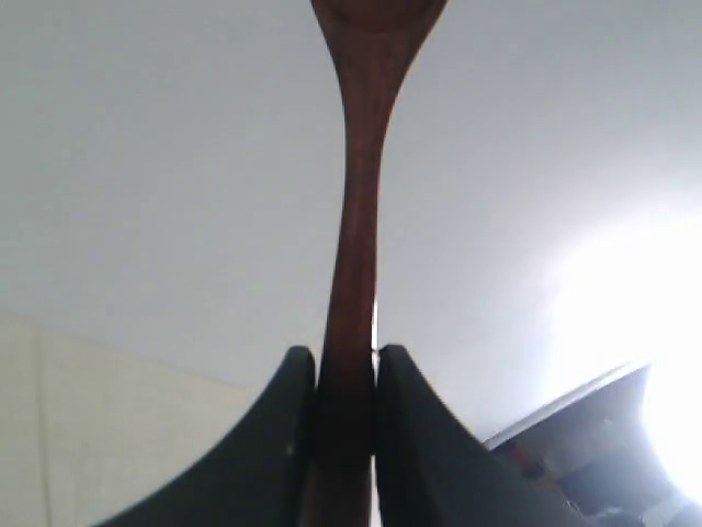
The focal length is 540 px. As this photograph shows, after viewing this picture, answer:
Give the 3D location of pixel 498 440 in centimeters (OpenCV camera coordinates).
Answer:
(29.5, 39.5, 107.4)

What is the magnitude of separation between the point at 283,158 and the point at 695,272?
2.379 ft

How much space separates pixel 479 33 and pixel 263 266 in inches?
12.79

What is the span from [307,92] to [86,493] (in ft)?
1.39

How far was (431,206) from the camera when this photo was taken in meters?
0.63

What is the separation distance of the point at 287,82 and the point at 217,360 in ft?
1.36

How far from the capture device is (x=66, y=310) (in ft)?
1.81

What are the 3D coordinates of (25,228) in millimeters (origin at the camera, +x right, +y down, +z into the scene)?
(-271, -10, 458)

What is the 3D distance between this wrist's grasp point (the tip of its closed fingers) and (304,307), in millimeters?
580

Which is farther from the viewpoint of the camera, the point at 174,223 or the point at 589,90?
the point at 589,90

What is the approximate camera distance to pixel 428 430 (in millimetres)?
82

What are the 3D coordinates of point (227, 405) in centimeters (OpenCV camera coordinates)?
(-18.1, 24.7, 81.0)

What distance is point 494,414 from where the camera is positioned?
1026 mm

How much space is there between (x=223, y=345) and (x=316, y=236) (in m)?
0.21

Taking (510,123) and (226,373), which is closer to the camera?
(510,123)

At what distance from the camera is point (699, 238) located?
80.7 centimetres

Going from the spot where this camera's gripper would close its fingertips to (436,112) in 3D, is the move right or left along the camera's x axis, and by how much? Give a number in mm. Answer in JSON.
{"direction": "right", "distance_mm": 88}

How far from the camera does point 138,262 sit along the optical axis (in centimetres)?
53.7

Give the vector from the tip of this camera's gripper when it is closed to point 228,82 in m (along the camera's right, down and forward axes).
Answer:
(-0.092, -0.154, 0.300)

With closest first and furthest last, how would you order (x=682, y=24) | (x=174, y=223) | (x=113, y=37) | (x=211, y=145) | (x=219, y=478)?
(x=219, y=478), (x=113, y=37), (x=211, y=145), (x=174, y=223), (x=682, y=24)

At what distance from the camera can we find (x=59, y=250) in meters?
0.49

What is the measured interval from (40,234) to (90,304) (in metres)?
0.11

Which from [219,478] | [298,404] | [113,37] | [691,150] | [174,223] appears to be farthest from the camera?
[691,150]

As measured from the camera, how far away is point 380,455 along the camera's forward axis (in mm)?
102

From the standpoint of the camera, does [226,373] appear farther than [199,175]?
Yes

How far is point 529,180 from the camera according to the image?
0.65m

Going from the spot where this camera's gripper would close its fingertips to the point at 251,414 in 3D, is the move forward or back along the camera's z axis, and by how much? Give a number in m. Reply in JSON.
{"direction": "back", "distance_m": 0.033}
